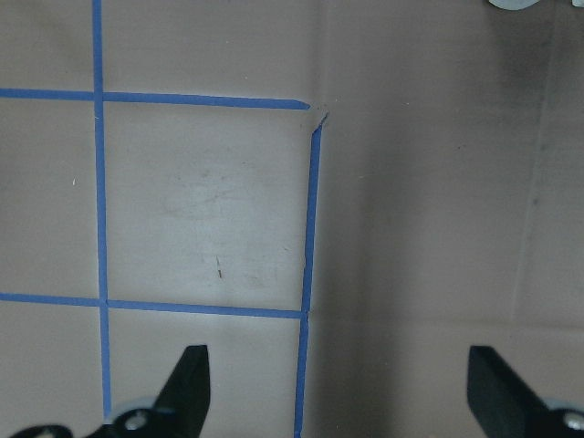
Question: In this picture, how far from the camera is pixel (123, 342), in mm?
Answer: It's 502 mm away.

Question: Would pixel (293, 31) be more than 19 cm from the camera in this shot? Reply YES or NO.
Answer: YES

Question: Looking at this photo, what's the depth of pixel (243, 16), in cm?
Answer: Pixel (243, 16) sits about 43.8 cm away.

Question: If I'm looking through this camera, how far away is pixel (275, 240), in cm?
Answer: 47.7 cm, roughly.

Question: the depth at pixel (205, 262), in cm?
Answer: About 48.3 cm.

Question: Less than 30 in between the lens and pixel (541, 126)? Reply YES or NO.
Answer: YES

